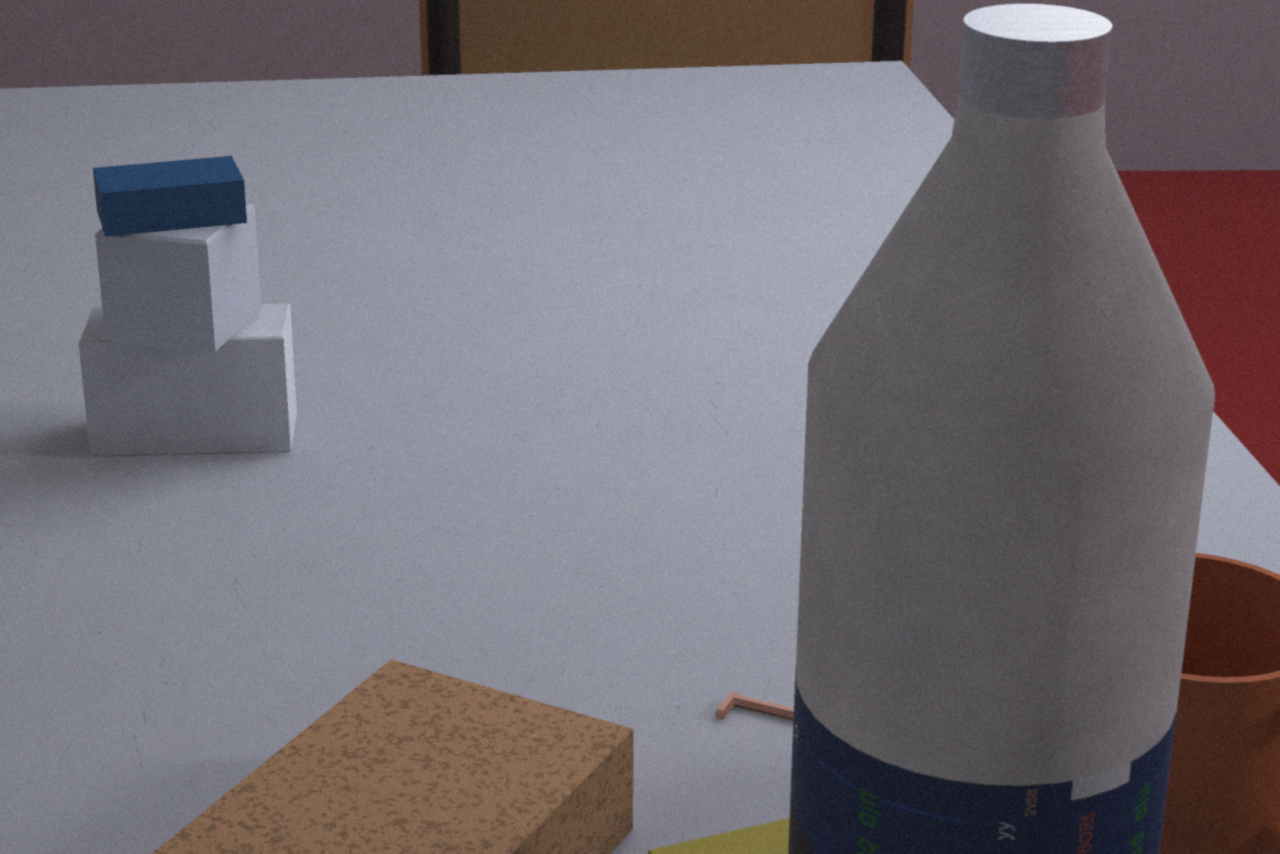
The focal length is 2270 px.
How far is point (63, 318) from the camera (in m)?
1.144
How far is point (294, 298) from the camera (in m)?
1.171
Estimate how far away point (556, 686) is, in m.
0.824
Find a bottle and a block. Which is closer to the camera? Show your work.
Bottle: at (1000, 490), depth ≈ 46.1 cm
Block: at (169, 195), depth ≈ 94.6 cm
Compare the depths: 46.1 < 94.6
Closer: bottle
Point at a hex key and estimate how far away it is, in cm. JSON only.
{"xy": [753, 706], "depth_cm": 80.8}
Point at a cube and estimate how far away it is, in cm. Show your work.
Position in the image: (179, 285)
Edge pixels: (101, 291), (258, 275)
Apparent size = √((258 − 101)² + (291 − 275)²) = 158 px
True size ≈ 6.8 cm
Depth = focal length × true size ÷ apparent size = 2270 × 6.8 ÷ 158 = 97.7 cm
